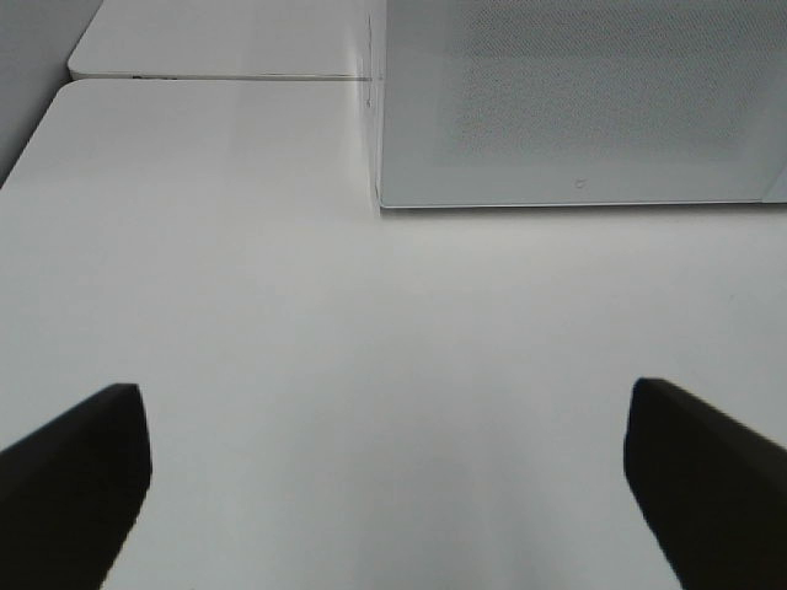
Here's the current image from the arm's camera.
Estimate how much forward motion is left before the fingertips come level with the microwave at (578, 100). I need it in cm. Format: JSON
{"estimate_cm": 34.9}
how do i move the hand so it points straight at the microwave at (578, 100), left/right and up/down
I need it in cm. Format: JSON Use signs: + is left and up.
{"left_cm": -14.0, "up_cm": 3.0}
